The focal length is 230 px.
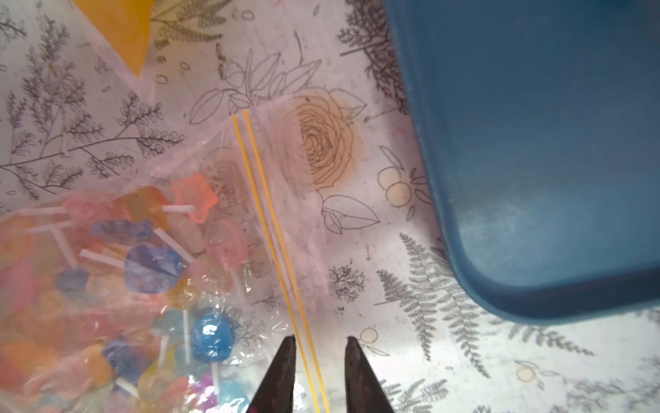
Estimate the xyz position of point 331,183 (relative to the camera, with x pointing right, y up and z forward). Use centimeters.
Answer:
(0.4, 1.2, 10.1)

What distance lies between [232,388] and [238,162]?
0.367ft

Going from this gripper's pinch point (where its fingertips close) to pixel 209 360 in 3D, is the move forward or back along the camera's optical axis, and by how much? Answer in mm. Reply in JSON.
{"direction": "forward", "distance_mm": 26}

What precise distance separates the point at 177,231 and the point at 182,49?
7.7 centimetres

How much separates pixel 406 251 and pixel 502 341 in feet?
0.19

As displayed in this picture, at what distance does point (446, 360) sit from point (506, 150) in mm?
91

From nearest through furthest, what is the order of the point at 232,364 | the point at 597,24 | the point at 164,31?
the point at 597,24
the point at 164,31
the point at 232,364

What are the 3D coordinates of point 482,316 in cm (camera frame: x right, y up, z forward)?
(7.2, -4.3, 10.4)

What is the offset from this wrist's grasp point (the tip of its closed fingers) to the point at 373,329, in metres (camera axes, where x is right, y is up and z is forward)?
(0.025, -0.002, 0.016)

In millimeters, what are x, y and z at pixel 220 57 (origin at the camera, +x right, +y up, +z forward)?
(-43, 61, 97)

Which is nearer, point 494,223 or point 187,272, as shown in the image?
point 494,223

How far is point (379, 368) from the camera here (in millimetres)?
115

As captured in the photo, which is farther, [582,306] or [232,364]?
[232,364]

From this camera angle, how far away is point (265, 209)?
0.11 metres

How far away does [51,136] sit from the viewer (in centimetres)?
11.6

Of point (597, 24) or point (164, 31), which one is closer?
point (597, 24)

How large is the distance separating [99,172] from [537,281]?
8.14 inches

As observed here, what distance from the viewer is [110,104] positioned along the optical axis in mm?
108

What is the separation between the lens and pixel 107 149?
0.11 metres

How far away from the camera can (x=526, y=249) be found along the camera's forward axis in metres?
0.09

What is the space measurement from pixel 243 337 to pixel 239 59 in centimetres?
12.4

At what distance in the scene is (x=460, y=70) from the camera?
3.28 inches

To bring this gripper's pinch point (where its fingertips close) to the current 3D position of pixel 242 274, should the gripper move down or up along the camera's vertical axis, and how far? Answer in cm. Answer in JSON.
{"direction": "up", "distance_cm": 2.2}

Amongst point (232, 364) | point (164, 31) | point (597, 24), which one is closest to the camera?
point (597, 24)

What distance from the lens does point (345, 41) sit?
0.294 ft

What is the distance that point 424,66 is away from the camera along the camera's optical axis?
0.09 metres

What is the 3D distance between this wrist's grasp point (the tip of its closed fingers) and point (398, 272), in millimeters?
44
